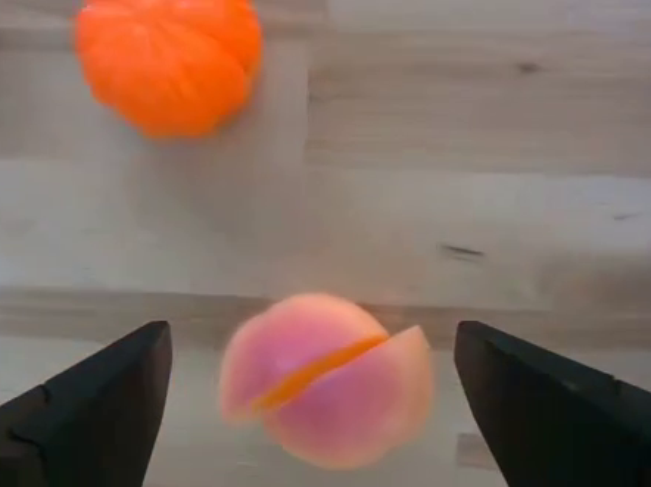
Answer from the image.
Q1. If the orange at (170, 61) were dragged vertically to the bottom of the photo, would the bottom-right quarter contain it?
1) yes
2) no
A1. 2

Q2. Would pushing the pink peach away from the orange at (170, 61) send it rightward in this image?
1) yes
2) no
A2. 1

